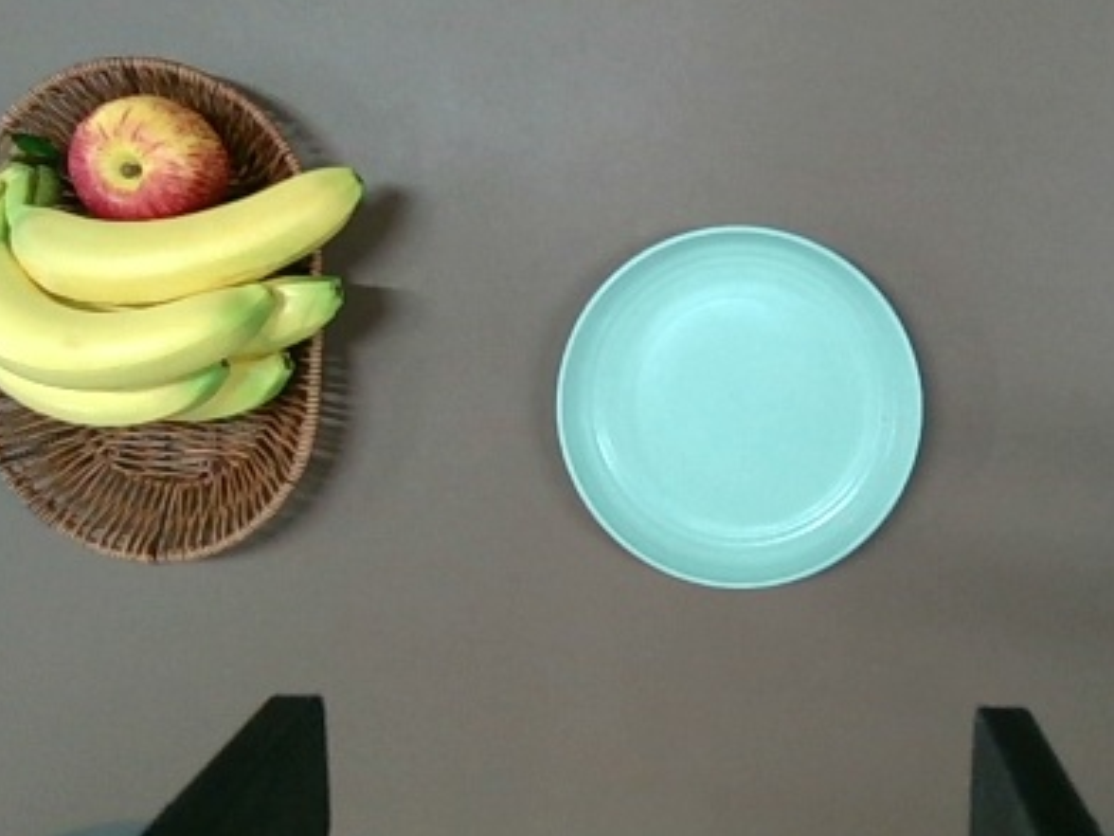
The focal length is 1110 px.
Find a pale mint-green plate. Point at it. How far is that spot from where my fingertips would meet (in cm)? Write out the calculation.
Where the fingertips would meet: at (650, 767), depth ≈ 16.4 cm
Pale mint-green plate: at (740, 373), depth ≈ 61.8 cm
Ahead = object depth - fingertip depth = 61.8 - 16.4 = 45.4 cm
Right of the fingertips ≈ 2.2 cm
Down from the fingertips ≈ -4.9 cm
Straight-line distance = √(ahead² + right² + down²) = √(45.4² + 2.2² + (-4.9)²) = 45.7 cm
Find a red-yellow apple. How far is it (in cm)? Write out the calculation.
Pixel: (146, 160)
Edges: (135, 98), (159, 218)
Size in the image = √((159 - 135)² + (218 - 98)²) = 122 px
True size ≈ 6.2 cm
Distance = focal length × true size / size in the image = 1110 × 6.2 / 122 = 56.4 cm
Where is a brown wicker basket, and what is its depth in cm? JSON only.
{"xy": [157, 493], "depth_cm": 63.7}
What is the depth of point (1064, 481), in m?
0.616
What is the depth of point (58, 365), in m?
0.528
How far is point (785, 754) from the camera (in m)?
0.644
